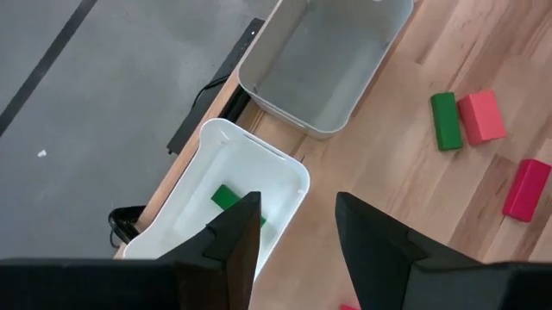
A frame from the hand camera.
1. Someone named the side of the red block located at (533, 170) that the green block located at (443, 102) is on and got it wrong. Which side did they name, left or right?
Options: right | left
right
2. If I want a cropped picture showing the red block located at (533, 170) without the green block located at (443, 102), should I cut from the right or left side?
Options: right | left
left
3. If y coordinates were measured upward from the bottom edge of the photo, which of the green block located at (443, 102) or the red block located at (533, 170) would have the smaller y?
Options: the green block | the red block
the red block
